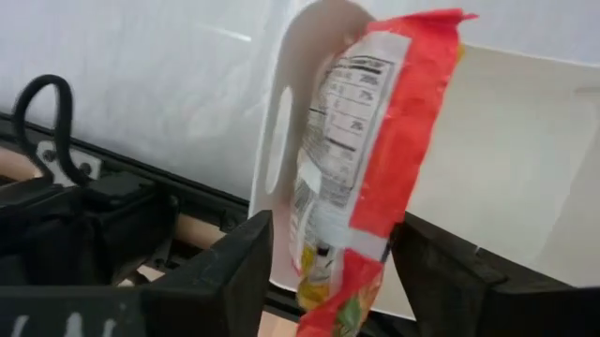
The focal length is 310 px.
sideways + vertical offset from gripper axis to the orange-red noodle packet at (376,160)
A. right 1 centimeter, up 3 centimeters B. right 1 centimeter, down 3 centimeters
A
